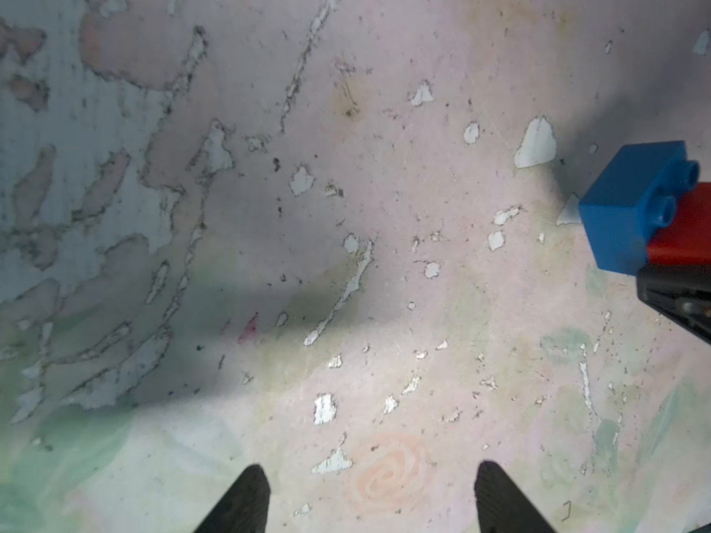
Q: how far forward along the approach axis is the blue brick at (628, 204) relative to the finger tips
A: Approximately 5 cm.
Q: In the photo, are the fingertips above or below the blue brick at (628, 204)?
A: Below.
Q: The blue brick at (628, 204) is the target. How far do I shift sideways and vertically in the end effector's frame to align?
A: Right: 8 cm, up: 5 cm.
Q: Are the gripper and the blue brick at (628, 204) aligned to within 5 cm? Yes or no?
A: No.
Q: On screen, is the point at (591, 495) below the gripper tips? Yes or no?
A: Yes.
